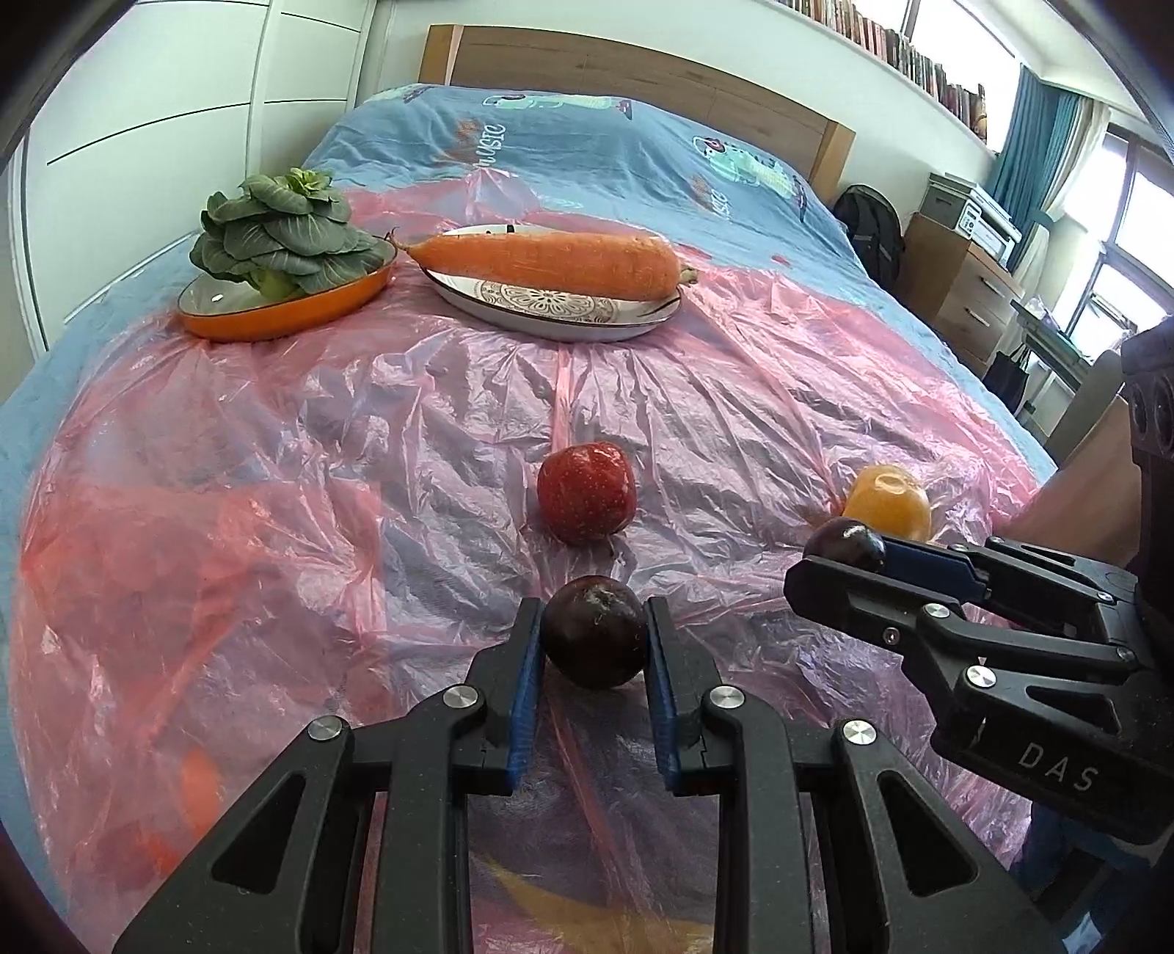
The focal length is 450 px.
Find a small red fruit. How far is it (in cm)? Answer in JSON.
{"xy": [585, 481], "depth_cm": 14.5}
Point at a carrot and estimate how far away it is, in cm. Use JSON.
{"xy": [580, 263], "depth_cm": 26.3}
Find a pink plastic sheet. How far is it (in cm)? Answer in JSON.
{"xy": [263, 538], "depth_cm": 11.0}
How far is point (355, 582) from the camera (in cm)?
11.5
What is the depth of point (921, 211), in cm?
123.9
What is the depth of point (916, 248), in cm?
129.3
